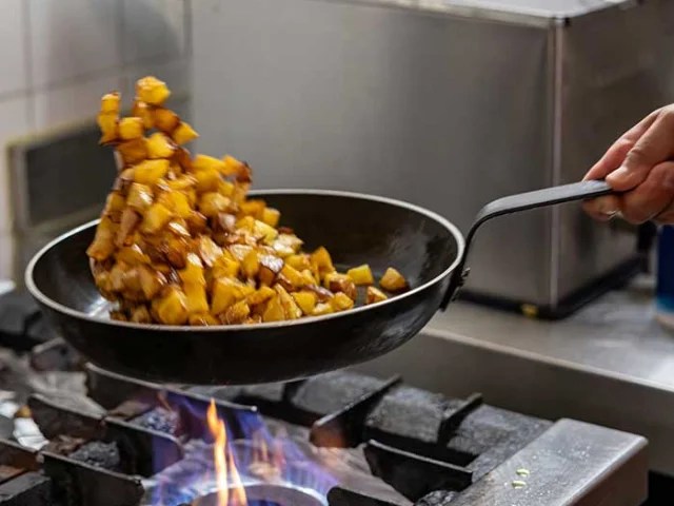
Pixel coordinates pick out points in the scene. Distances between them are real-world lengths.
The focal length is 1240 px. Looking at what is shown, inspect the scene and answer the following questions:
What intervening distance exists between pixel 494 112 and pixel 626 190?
0.91ft

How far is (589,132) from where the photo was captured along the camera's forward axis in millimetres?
1079

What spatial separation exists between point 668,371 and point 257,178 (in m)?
0.45

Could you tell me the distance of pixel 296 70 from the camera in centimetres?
118

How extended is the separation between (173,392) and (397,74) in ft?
1.15

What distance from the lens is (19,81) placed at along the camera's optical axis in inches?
50.9

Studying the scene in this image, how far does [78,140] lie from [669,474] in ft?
2.43

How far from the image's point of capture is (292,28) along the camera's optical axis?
46.2 inches

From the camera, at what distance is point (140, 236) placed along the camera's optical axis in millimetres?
763

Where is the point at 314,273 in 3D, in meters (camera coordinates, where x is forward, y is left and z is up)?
(0.86, 0.02, -0.01)

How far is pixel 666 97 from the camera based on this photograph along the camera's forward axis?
1.17 metres

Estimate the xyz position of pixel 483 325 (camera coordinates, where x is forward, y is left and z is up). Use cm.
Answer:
(109, -13, -6)

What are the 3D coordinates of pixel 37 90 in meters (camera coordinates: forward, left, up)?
(1.31, 0.32, 0.17)

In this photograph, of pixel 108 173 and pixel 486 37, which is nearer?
pixel 486 37

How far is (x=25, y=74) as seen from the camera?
1.30m

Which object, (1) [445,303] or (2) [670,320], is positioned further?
(2) [670,320]

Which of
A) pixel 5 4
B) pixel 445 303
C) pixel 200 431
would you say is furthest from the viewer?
pixel 5 4

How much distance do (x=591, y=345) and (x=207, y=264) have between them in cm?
41

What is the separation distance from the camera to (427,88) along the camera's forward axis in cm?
110

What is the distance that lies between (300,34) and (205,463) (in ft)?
1.43

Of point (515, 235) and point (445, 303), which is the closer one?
point (445, 303)

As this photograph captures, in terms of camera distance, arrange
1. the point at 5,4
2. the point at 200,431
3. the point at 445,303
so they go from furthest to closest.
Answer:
the point at 5,4
the point at 200,431
the point at 445,303

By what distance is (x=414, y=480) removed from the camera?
2.88ft
